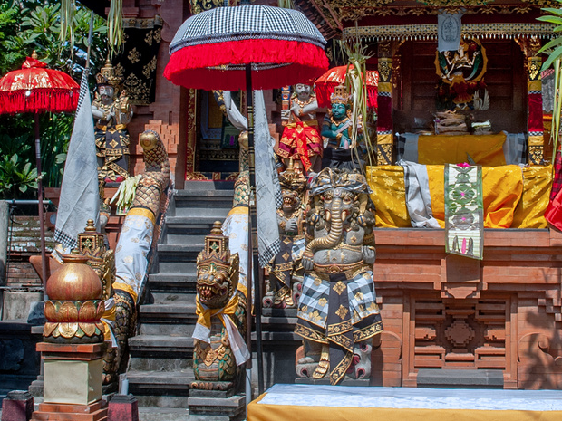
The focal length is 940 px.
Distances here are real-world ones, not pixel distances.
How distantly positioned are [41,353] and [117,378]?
2476 millimetres

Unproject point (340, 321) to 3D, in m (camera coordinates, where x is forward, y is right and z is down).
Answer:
(7.73, 0.49, 0.89)

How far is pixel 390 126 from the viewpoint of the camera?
31.4 feet

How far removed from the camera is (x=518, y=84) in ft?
32.4

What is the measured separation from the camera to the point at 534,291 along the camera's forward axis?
851cm

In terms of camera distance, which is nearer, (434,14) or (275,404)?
(275,404)

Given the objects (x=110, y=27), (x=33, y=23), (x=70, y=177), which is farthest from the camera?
(x=33, y=23)

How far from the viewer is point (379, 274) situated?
28.4 ft

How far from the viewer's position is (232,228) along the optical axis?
10123 mm

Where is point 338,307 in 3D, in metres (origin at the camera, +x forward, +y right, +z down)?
(7.75, 0.48, 0.77)

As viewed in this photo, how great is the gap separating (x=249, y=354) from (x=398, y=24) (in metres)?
3.51

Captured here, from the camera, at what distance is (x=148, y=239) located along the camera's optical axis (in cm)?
1075

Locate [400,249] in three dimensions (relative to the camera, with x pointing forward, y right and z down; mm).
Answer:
(8616, 1092, 349)

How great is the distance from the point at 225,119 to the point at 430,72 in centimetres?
423

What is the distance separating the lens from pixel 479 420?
479cm

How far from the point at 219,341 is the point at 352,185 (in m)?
2.64

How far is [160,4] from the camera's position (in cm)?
1302

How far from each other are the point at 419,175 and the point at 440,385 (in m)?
1.93

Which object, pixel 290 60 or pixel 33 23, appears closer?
pixel 290 60

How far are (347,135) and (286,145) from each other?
1176mm

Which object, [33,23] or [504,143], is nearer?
[504,143]

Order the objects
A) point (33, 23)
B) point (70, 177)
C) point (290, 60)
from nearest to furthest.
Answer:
1. point (290, 60)
2. point (70, 177)
3. point (33, 23)

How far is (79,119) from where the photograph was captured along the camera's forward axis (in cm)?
885
